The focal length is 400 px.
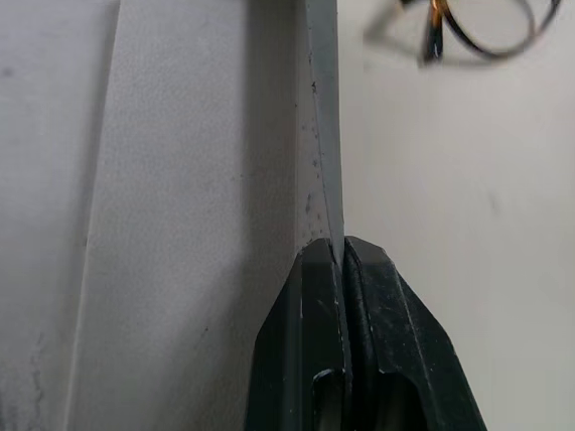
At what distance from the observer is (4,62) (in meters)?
0.12

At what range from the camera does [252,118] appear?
0.377 feet

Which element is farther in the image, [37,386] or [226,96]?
[226,96]

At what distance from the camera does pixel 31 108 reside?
113mm

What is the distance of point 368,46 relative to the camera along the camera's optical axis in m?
0.14

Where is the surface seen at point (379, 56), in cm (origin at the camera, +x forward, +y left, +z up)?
(13.9, -3.2, 5.6)

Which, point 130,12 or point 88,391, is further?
point 130,12

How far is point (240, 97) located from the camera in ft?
0.38

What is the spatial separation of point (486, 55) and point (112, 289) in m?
0.14

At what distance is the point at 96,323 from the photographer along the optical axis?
0.09 meters

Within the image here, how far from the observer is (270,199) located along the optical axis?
0.11 m

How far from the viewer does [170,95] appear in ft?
0.37

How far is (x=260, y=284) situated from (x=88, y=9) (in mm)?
103

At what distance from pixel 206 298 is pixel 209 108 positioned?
5.3 centimetres

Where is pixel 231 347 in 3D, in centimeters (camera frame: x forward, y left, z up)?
(9.2, 1.3, -3.1)

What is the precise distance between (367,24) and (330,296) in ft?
0.37

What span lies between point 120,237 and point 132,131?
0.03 m

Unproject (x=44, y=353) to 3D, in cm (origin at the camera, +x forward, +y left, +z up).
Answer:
(8.7, 5.3, -3.0)

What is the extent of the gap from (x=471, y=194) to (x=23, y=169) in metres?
0.13

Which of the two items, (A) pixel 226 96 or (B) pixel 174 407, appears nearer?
(B) pixel 174 407

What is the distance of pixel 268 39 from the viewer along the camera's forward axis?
124 millimetres
